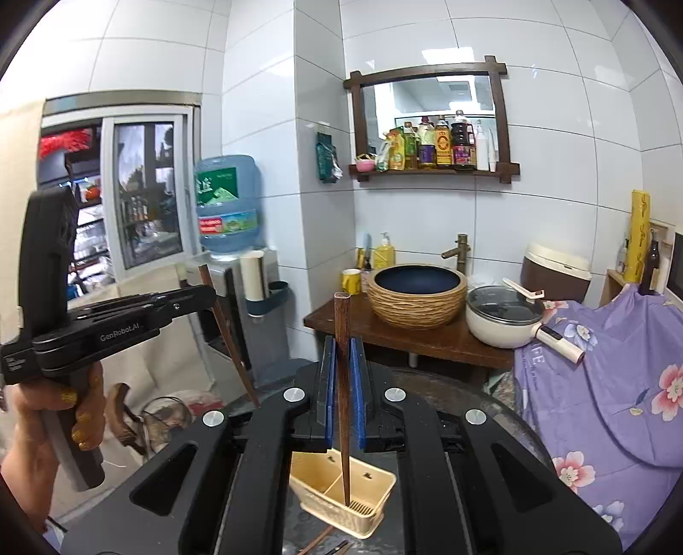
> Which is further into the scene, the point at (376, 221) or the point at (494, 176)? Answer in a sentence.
The point at (376, 221), it's more distant.
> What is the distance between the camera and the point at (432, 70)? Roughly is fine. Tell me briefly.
83 centimetres.
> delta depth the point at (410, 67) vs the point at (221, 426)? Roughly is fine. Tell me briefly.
82 centimetres farther.
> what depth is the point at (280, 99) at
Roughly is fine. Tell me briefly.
Depth: 86 centimetres.
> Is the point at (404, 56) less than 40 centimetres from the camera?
No
